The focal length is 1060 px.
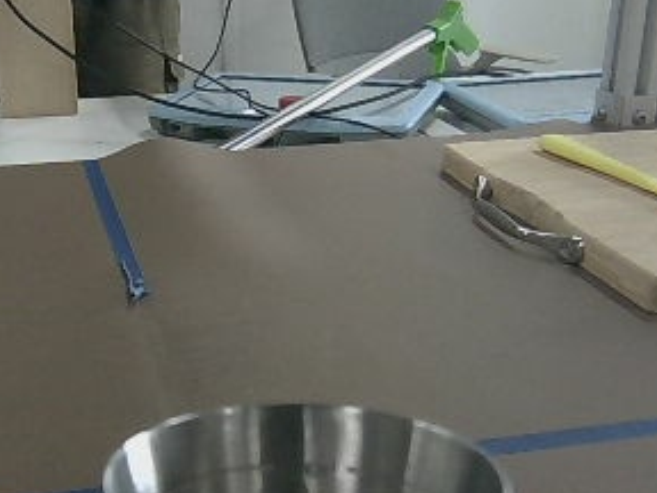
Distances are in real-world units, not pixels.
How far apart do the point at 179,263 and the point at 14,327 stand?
10.0 centimetres

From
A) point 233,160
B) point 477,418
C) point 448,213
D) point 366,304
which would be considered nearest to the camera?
point 477,418

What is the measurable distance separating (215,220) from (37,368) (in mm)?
195

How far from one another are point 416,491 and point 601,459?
0.644 ft

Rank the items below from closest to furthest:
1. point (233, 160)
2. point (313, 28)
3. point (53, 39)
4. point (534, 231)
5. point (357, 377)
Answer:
point (357, 377) → point (534, 231) → point (233, 160) → point (53, 39) → point (313, 28)

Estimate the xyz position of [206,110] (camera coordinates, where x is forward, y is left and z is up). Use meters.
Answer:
(1.140, 0.131, 0.146)

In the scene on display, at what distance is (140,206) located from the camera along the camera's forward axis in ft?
1.988

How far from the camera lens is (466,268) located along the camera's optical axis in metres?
0.522

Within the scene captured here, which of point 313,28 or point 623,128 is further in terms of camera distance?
point 313,28

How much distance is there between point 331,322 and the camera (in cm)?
45.7

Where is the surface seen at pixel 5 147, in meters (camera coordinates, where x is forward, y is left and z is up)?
(1.127, 0.349, 0.108)

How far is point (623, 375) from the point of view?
41.8 cm

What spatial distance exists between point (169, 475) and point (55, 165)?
1.739 ft

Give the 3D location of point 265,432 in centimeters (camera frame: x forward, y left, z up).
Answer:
(18.7, 1.1, -3.3)

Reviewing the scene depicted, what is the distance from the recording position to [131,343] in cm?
43.2

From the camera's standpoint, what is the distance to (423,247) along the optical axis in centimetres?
54.9

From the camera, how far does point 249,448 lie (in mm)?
185

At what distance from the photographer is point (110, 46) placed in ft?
5.457

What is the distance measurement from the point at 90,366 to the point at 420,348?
0.440 feet

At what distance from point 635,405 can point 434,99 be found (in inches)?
34.09

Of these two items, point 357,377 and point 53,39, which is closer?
point 357,377

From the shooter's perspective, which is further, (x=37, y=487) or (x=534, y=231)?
(x=534, y=231)

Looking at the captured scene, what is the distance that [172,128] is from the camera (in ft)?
3.875
